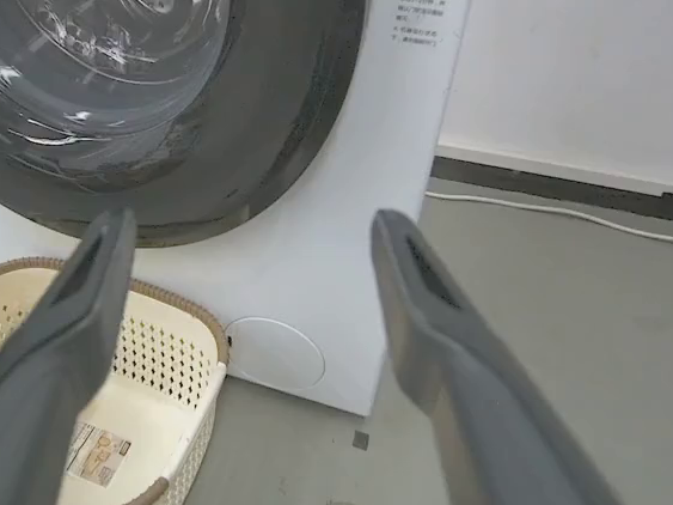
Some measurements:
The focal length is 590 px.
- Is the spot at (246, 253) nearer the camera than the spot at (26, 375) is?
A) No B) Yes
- A)
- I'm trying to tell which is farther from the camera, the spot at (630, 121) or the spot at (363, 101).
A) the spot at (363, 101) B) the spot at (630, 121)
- B)
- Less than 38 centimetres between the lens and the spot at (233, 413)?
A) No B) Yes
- A)
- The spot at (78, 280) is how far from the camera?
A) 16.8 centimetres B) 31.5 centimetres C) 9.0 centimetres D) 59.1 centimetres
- C)
